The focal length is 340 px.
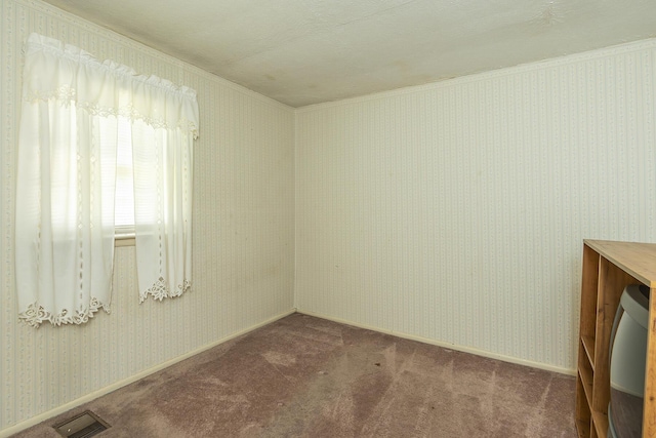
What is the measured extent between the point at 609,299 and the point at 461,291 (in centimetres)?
134

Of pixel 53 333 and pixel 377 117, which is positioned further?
pixel 377 117

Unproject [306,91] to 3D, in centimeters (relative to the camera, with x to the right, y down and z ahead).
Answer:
(-19, -117, 316)

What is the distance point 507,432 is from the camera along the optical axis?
177cm

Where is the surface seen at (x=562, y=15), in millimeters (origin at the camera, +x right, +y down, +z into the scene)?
(1305, -1131, 1917)

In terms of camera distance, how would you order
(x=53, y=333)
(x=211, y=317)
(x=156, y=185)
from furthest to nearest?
(x=211, y=317) → (x=156, y=185) → (x=53, y=333)

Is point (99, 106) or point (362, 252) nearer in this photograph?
point (99, 106)

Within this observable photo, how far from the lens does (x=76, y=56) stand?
1.92m

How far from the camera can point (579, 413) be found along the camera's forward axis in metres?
1.80

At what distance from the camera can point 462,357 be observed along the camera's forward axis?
8.73ft

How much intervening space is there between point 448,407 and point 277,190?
2.37 m

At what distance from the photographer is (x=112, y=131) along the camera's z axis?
207 centimetres

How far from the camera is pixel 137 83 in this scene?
2.21m

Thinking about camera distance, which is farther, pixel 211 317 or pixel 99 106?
pixel 211 317

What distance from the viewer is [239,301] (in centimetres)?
308

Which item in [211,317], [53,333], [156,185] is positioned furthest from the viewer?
[211,317]

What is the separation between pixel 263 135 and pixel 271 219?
808mm

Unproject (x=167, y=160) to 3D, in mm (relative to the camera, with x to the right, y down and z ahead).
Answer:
(-1102, -401, 2363)

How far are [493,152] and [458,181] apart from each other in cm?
33

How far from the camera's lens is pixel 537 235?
2502mm

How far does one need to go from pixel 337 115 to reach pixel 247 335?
224cm

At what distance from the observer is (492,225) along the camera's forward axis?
2.67m

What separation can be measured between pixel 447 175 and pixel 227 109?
6.32ft
